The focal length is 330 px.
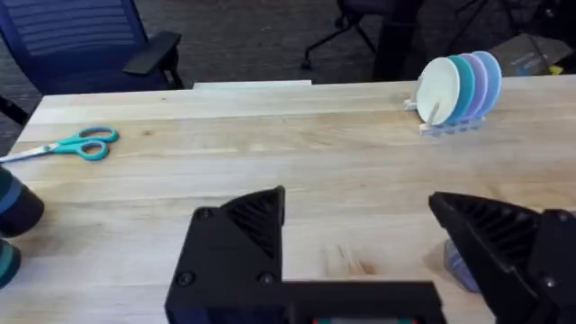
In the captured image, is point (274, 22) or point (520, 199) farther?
point (274, 22)

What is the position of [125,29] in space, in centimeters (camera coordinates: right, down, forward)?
(-56.4, -48.1, 115.7)

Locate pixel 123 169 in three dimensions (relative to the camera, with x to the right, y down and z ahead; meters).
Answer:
(-0.283, 0.007, 0.573)

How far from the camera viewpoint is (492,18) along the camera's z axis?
7.613ft

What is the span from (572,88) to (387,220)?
1.698ft

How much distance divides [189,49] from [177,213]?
1.951m

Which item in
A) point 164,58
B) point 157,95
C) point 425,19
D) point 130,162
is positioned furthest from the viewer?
point 425,19

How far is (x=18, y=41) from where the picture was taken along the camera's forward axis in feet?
3.631

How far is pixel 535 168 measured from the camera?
553mm

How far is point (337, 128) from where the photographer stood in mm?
619

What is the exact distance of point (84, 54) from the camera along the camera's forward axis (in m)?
1.183

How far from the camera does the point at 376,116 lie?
2.082ft

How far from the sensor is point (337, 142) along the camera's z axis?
0.598 metres

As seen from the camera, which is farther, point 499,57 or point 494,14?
point 494,14

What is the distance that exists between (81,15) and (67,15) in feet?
0.134

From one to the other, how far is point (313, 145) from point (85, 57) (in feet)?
3.416

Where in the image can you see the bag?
[457, 265]

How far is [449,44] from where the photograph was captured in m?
2.137
